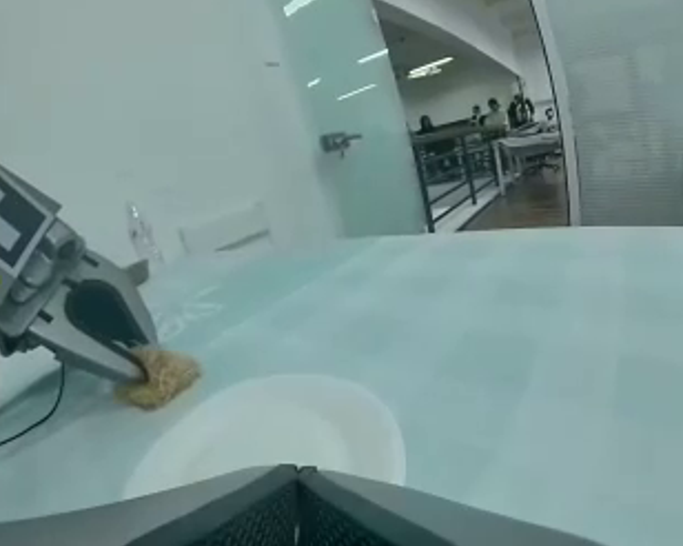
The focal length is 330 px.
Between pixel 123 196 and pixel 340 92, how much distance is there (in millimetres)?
1127

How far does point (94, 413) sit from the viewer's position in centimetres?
23.4

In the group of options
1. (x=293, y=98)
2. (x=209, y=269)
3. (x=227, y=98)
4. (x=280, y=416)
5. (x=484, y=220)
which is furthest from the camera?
(x=484, y=220)

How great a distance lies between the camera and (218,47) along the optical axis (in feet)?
3.423

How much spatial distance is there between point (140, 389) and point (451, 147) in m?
3.971

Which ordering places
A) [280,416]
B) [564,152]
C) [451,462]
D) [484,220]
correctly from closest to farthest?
[451,462] → [280,416] → [564,152] → [484,220]

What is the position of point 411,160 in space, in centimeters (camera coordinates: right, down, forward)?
(42.3, -67.1, 197.0)

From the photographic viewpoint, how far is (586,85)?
130.8 centimetres

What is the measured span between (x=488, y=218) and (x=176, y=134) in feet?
10.039

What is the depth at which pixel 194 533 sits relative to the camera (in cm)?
5.6

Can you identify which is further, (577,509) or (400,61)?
(400,61)

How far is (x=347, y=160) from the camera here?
1546 mm

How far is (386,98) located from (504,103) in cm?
297.9

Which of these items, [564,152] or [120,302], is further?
[564,152]

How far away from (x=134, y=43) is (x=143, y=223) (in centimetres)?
58.0

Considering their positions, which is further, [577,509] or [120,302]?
[120,302]

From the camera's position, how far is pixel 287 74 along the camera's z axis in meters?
1.286

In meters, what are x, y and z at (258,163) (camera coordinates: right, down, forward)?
(-0.300, -0.409, 1.185)

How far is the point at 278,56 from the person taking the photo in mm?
1247

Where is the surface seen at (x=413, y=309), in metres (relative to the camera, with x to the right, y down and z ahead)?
(0.063, 0.031, 0.290)

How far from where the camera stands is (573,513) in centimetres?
9.8

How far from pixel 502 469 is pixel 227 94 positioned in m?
1.285

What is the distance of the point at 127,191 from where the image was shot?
83.4cm
